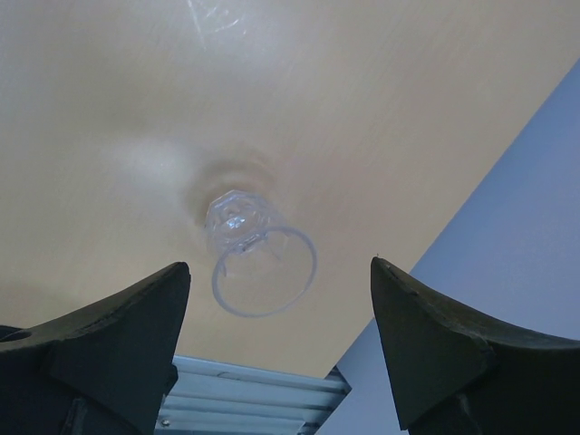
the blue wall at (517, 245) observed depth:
33.0 centimetres
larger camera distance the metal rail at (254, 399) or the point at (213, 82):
the metal rail at (254, 399)
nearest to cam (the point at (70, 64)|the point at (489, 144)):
the point at (70, 64)
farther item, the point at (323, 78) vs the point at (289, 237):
the point at (289, 237)
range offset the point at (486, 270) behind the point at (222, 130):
11.3 centimetres
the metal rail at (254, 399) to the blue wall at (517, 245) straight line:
30.9 centimetres
